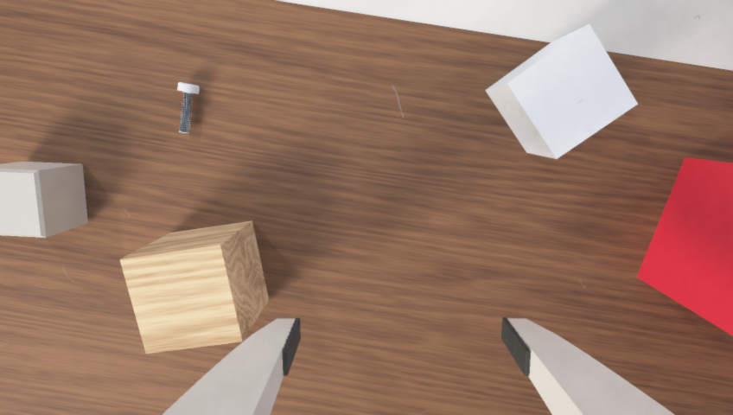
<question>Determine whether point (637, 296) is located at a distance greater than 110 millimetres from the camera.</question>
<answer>yes</answer>
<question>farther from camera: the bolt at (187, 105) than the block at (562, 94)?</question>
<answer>yes</answer>
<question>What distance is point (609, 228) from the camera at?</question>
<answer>172 millimetres</answer>
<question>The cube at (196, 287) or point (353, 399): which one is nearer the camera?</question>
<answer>the cube at (196, 287)</answer>
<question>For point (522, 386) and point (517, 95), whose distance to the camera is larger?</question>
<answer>point (522, 386)</answer>
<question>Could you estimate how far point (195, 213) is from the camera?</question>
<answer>178 millimetres</answer>
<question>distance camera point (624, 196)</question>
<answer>170 millimetres</answer>
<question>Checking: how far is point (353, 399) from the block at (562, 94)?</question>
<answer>151 millimetres</answer>
